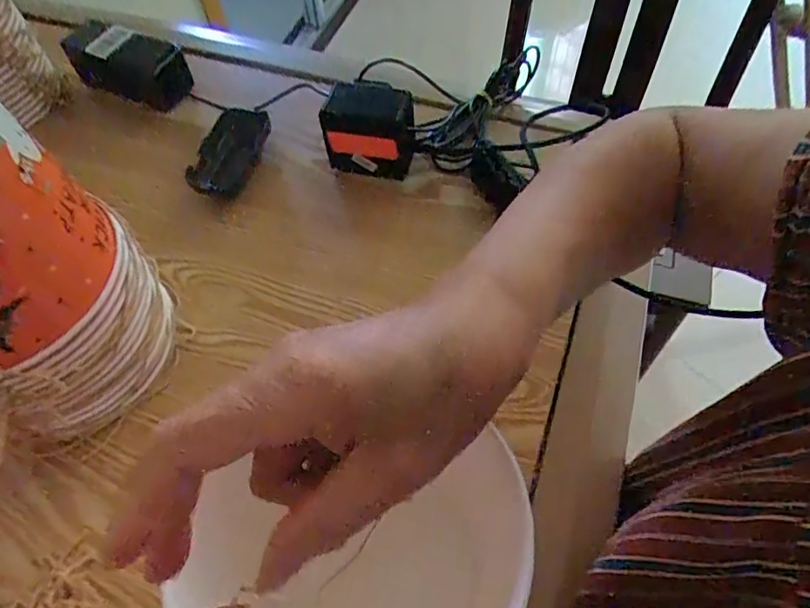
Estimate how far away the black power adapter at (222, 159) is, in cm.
56.2
